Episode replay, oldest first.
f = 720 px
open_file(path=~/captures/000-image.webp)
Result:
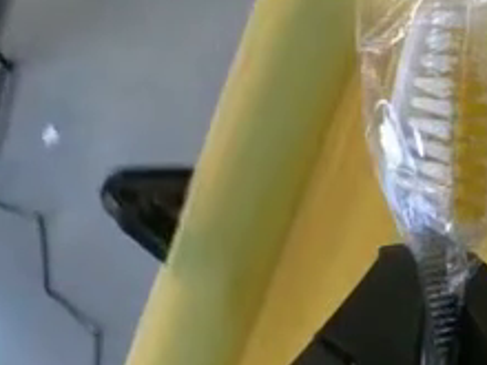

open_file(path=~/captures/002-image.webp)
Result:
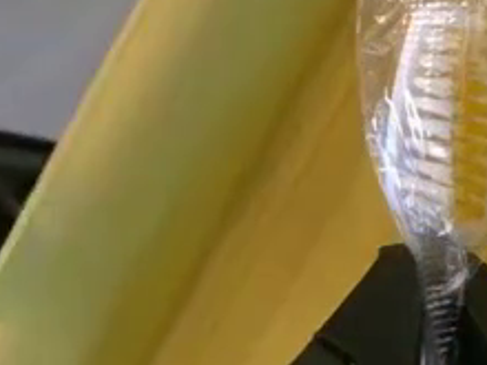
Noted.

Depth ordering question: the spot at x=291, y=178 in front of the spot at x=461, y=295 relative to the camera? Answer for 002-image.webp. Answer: no
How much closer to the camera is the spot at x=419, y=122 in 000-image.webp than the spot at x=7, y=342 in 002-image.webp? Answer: 6.9 cm
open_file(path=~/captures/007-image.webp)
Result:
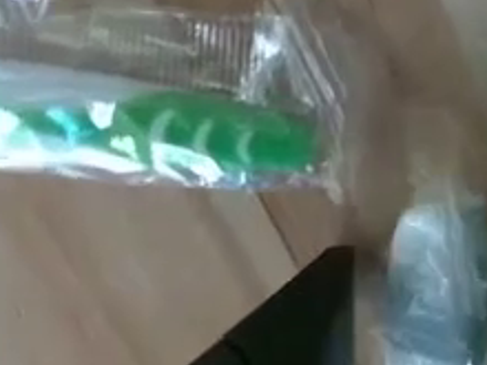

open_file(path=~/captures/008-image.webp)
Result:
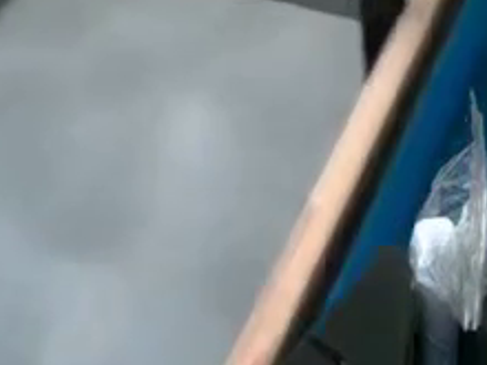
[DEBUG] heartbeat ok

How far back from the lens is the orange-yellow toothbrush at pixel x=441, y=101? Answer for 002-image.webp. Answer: about 10.2 cm
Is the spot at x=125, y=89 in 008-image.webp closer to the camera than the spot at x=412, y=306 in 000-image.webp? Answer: no
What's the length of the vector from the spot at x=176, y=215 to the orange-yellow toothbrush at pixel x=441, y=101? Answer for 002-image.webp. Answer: about 9.0 cm
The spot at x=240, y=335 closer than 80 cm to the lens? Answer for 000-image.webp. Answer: yes
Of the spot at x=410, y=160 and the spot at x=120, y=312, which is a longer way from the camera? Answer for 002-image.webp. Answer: the spot at x=120, y=312
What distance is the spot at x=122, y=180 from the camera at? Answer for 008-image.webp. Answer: about 151.4 cm
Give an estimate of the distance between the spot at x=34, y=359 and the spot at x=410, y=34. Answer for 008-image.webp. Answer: about 111.6 cm
